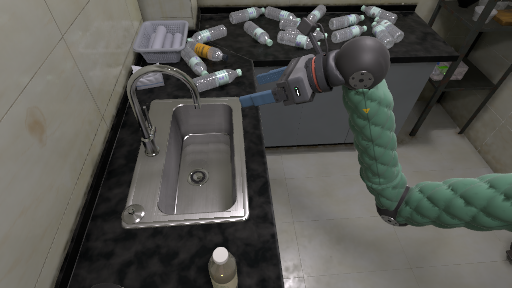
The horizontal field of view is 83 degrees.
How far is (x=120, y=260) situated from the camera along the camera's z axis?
79.8 cm

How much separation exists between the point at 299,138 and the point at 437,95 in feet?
3.22

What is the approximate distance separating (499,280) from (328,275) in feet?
3.02

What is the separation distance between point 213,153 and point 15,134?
0.75 meters

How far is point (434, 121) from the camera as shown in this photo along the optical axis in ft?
7.86

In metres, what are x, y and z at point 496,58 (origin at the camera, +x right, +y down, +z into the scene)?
(1.651, -0.587, 1.987)

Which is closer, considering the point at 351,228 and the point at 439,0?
the point at 351,228

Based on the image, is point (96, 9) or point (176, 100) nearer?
point (96, 9)

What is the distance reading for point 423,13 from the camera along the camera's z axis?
77.69 inches

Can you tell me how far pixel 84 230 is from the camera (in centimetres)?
84.4

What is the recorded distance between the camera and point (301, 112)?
182.3 cm

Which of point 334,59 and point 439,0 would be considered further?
point 439,0

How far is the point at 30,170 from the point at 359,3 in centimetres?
196.7

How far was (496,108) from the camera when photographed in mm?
2005

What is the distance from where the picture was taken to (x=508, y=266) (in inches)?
63.27

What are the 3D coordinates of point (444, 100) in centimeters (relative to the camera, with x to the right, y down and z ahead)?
(162.4, -37.5, 249.4)

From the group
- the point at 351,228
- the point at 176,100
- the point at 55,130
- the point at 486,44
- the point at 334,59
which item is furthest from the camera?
the point at 486,44

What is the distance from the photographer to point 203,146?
1.31 meters

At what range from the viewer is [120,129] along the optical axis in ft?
3.73

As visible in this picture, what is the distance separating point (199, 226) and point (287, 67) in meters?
0.56

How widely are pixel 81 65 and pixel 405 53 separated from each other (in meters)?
1.53

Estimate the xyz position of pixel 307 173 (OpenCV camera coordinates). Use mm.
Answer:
(357, 205, 2007)

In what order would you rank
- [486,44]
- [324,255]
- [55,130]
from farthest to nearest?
[486,44]
[324,255]
[55,130]
